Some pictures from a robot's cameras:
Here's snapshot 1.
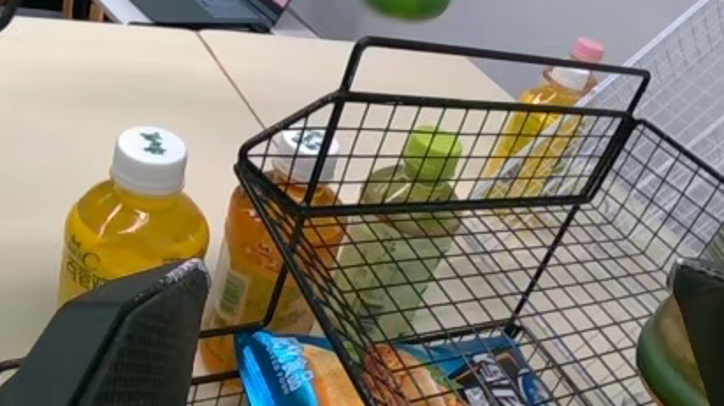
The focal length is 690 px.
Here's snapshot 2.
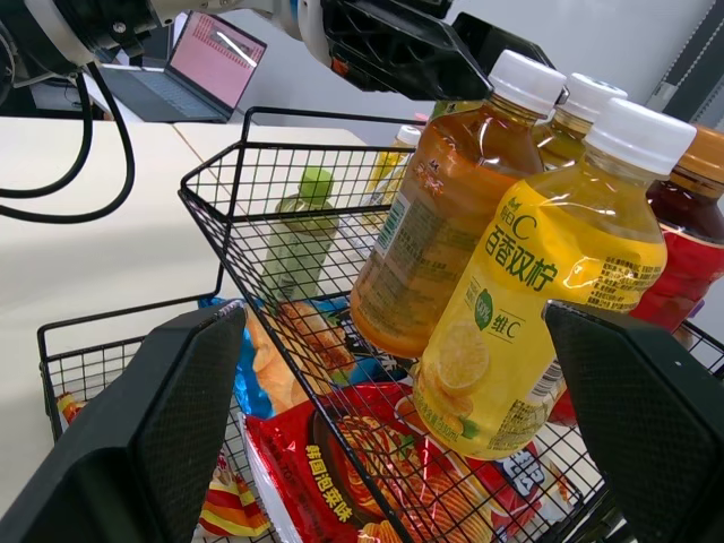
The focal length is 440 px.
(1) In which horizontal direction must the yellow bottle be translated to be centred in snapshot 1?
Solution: Right
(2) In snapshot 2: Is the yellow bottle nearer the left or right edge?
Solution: Right
